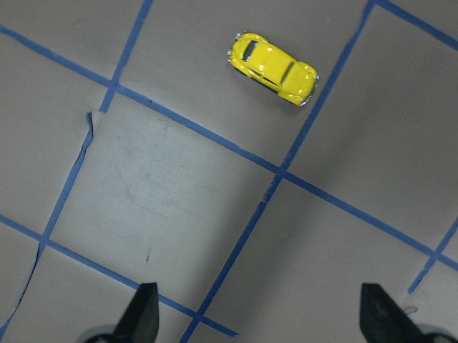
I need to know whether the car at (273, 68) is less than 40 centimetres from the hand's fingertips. Yes
